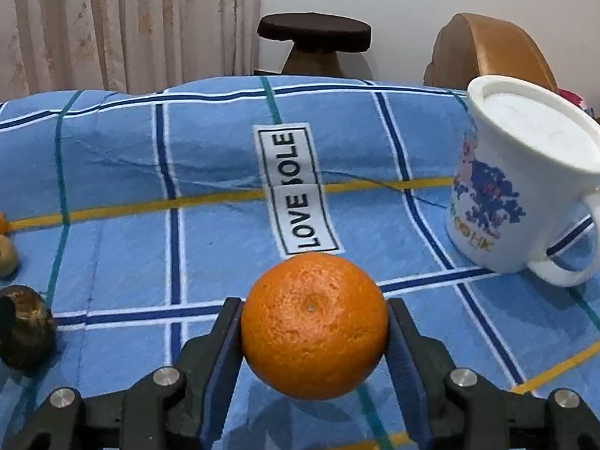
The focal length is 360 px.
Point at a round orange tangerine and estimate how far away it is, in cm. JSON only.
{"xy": [315, 326], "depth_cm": 9.5}
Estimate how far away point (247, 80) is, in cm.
25.2
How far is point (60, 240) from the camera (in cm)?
19.1
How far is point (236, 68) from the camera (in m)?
2.11
